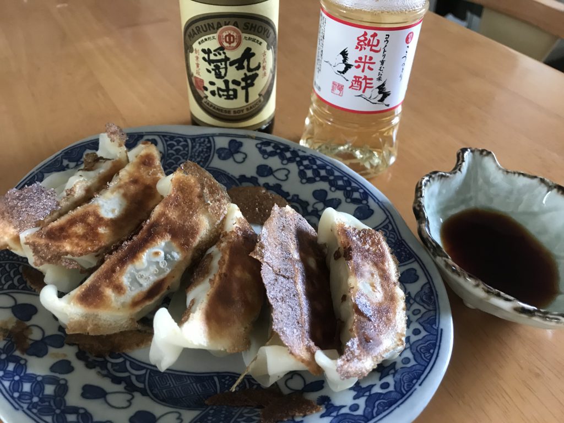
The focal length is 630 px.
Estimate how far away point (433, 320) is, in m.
0.28
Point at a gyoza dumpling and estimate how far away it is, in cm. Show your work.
Pixel: (146, 258)
Opposite edges: (68, 332), (220, 185)
Span in the image = sqrt((220 - 68)^2 + (332 - 185)^2) = 211 px
Physical span: about 9.3 cm
Distance = focal length * physical span / span in the image = 630 * 9.3 / 211 = 27.8 cm
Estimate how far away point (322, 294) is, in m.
0.28
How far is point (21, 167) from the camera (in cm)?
36.3
